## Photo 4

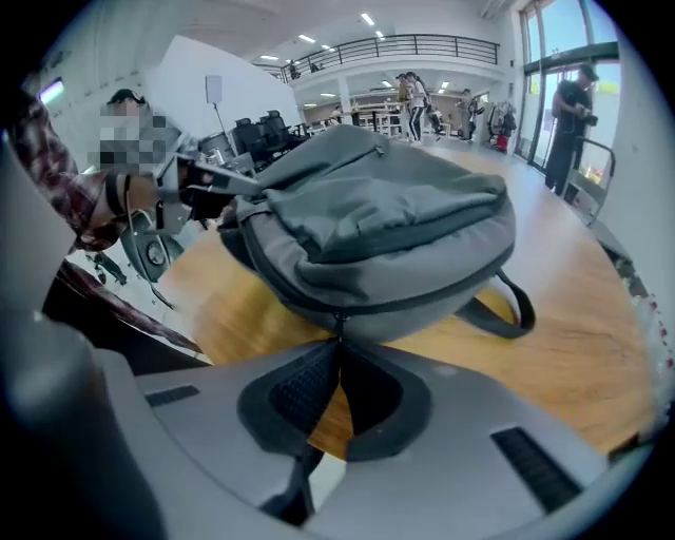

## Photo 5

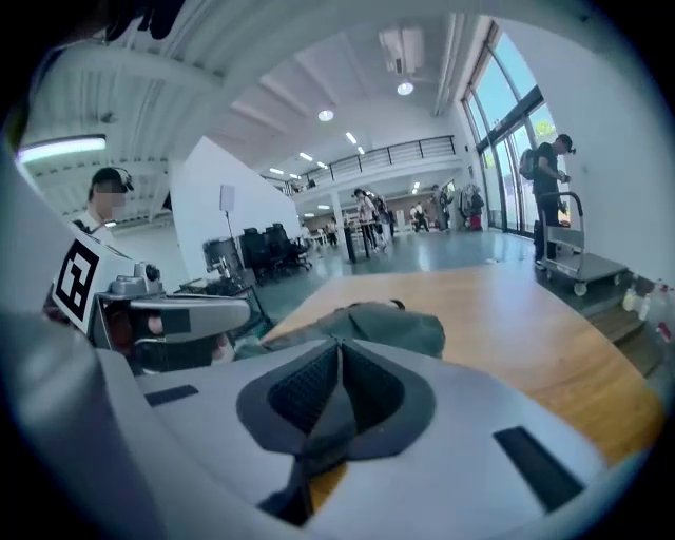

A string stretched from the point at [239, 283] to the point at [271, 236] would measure 2.42 metres.
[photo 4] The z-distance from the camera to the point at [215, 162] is 1.28 metres.
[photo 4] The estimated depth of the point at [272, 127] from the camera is 2.43 metres.
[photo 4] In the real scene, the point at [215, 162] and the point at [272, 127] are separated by 1.98 metres, point to point.
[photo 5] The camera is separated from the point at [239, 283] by 1.34 metres.
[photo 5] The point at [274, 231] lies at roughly 3.52 metres from the camera.
